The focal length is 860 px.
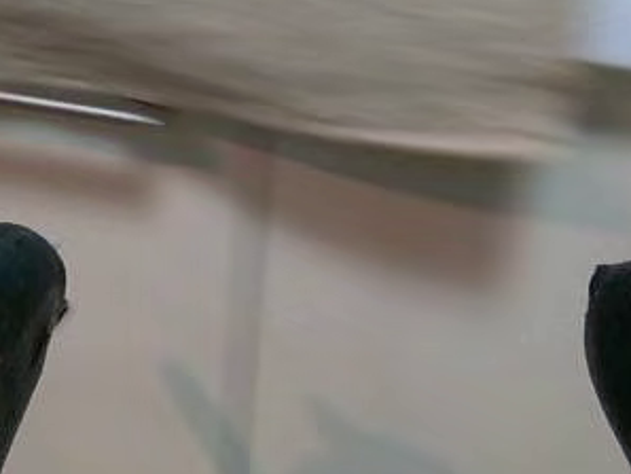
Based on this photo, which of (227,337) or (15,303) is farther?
(227,337)

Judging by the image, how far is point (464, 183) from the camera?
0.394m

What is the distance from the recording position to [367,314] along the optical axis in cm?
44.6

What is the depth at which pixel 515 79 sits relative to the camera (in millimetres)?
337

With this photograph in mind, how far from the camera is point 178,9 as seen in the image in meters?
0.351

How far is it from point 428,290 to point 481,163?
2.98 inches

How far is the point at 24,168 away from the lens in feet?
1.427

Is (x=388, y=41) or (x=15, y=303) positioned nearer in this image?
(x=15, y=303)

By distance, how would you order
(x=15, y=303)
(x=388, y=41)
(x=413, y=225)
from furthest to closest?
(x=413, y=225) → (x=388, y=41) → (x=15, y=303)

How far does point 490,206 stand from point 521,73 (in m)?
0.080

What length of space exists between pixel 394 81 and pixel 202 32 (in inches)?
3.27

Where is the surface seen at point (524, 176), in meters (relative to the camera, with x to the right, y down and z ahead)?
(0.092, -0.027, 0.386)

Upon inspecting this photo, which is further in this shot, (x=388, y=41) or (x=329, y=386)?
(x=329, y=386)

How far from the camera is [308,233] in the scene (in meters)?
0.426

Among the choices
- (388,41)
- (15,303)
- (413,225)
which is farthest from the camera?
(413,225)

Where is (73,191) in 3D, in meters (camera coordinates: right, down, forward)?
(-0.127, -0.024, 0.438)

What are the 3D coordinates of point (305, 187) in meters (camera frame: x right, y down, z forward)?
(-0.005, -0.024, 0.412)

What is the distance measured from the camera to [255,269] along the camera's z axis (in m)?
0.445

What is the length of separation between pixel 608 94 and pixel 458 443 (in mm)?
214

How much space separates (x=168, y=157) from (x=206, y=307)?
0.092 m

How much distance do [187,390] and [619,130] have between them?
10.93 inches

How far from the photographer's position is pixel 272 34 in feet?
1.142

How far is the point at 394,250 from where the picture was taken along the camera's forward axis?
0.421m
